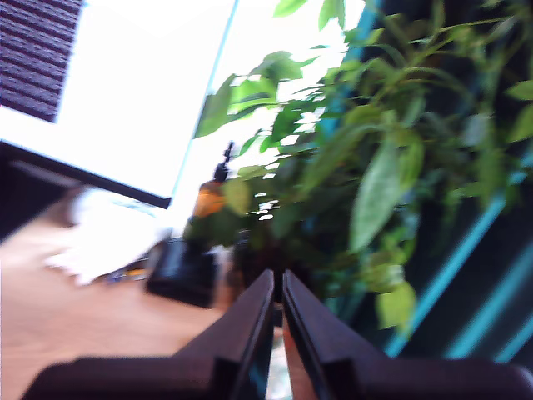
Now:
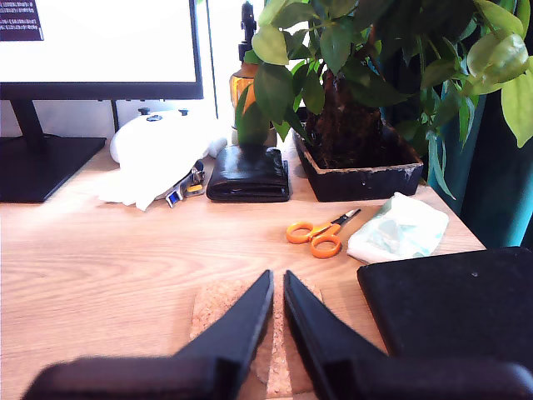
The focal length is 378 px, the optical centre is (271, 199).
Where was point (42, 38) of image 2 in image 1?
[53, 121]
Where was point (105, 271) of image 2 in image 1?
[37, 343]
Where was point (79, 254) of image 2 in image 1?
[17, 318]
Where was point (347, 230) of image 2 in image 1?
hidden
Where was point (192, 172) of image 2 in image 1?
[138, 258]
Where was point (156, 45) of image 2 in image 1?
[149, 162]
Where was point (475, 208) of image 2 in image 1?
hidden
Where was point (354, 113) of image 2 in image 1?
[284, 253]
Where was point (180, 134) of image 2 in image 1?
[139, 223]
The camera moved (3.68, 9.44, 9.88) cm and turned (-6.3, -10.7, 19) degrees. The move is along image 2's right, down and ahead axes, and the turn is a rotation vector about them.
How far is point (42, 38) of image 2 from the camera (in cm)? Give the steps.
In image 1: (53, 121)
Lens distortion: small
Without the rotation = (53, 121) rotated by (6.3, 10.7, -19) degrees = (116, 146)
Shift in y = 146 − 38 = 108 px
Pixels from centre = 146 − 199 = -53 px
Depth = (focal length × move down − pixels from centre × move ahead) / shift = (378 × 9.44 − (-53) × 9.88) / 108 = (3568.32 − (-523.64)) / 108 = 4091.96 / 108 = 37.9 cm
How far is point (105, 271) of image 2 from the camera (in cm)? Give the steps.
In image 1: (37, 343)
Lens distortion: small
Without the rotation = (37, 343) rotated by (6.3, 10.7, -19) degrees = (176, 338)
Shift in x = 176 − 105 = 71 px
Pixels from centre = 176 − 271 = -95 px
Depth = (focal length × move right − pixels from centre × move ahead) / shift = (378 × 3.68 − (-95) × 9.88) / 71 = (1391.04 − (-938.6)) / 71 = 2329.64 / 71 = 32.8 cm
